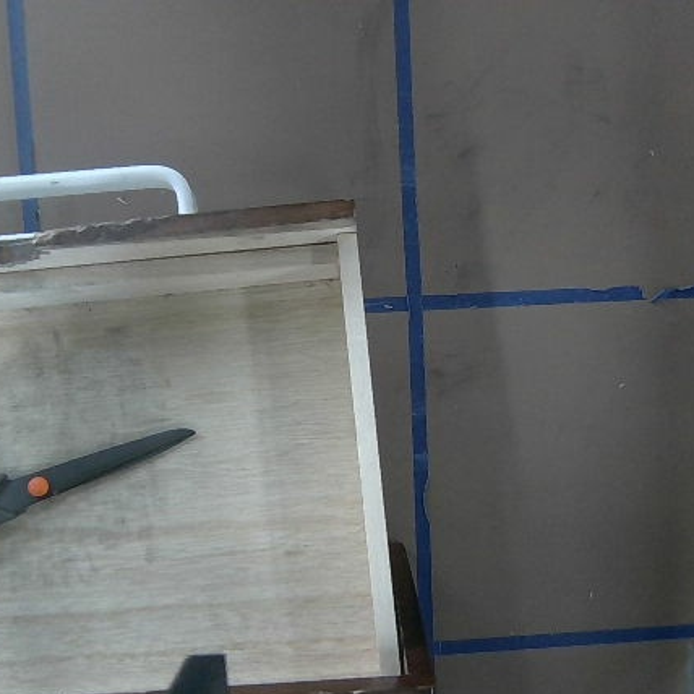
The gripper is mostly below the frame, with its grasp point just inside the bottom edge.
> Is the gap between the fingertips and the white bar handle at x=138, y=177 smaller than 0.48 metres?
yes
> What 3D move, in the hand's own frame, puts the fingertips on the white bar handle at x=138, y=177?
left 0.134 metres; up 0.138 metres; forward 0.206 metres
